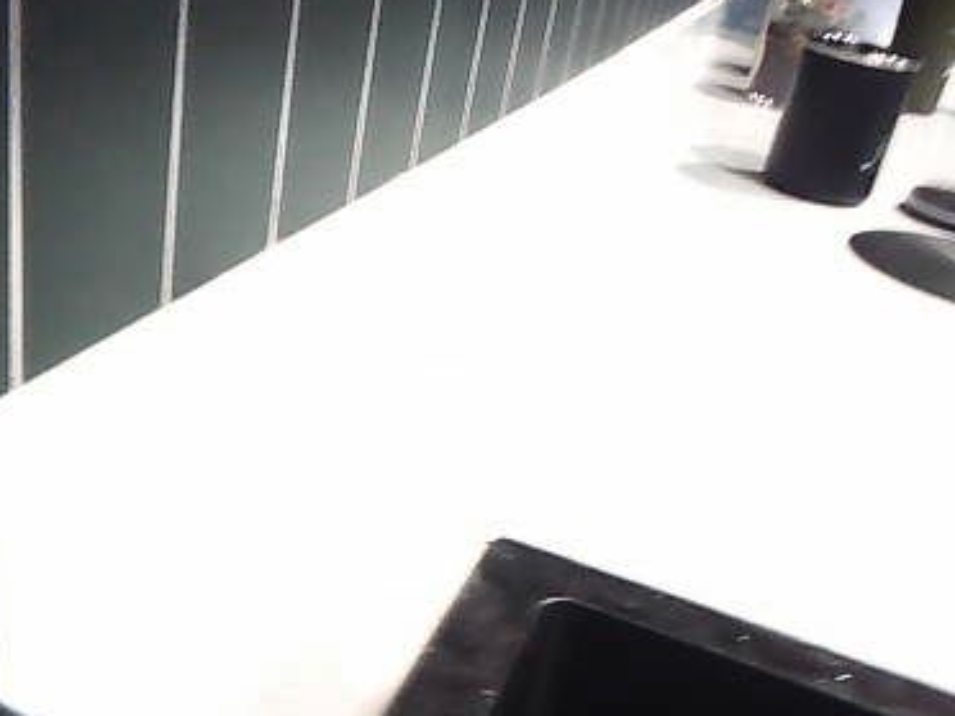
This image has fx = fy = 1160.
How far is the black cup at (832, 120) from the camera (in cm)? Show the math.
Real size: about 7.6 cm
Edges: (786, 105), (891, 140)
Size in pixels = sqrt((891 - 786)^2 + (140 - 105)^2) = 111 px
Distance = focal length * real size / size in pixels = 1160 * 7.6 / 111 = 79.4 cm
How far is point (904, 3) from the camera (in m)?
1.424
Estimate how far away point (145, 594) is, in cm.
34.3
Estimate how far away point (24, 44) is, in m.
0.288
